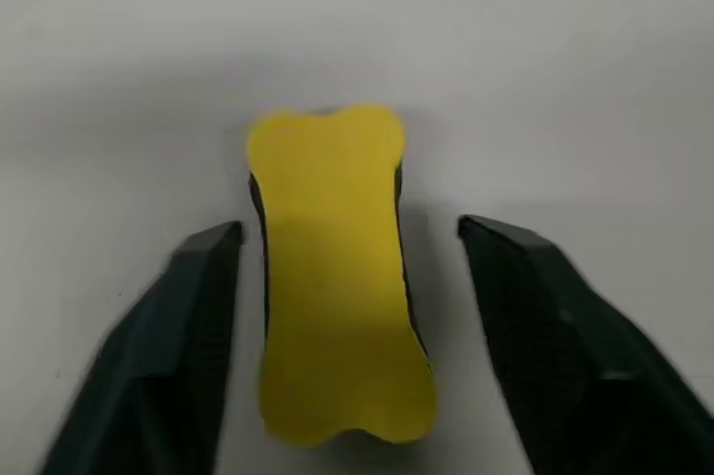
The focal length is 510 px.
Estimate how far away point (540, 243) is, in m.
0.081
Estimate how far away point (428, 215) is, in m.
0.120
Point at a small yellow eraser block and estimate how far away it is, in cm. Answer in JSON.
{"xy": [346, 365], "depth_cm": 9.1}
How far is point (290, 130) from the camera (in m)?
0.110
